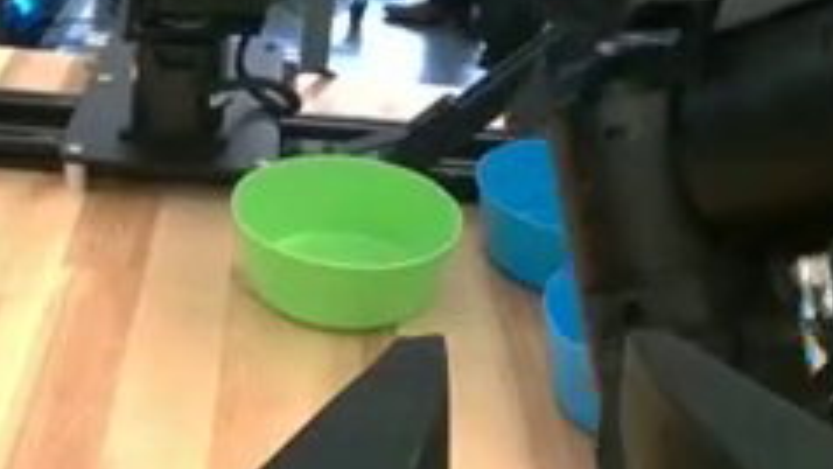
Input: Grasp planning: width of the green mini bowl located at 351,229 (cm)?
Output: 11.0
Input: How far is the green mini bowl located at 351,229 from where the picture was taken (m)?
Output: 0.631
